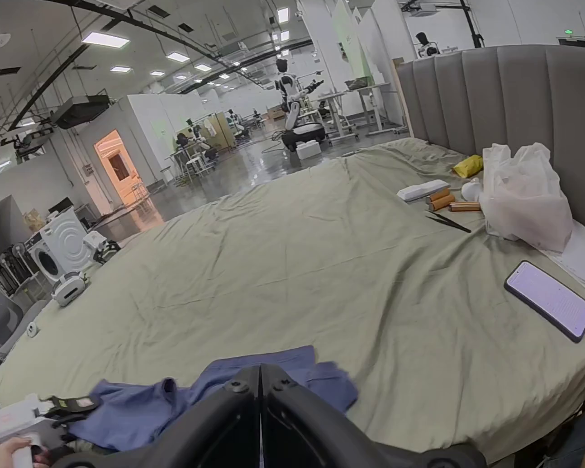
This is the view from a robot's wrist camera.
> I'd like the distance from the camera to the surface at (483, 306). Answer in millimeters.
308 mm
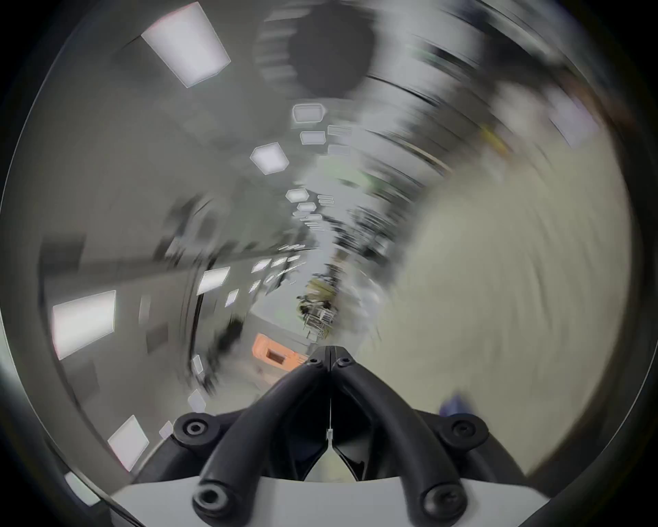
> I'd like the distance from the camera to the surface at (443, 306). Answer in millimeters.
583 mm
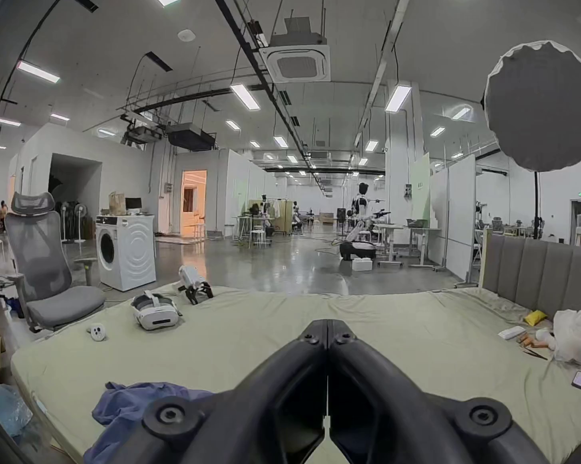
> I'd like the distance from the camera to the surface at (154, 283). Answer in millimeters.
2588 mm
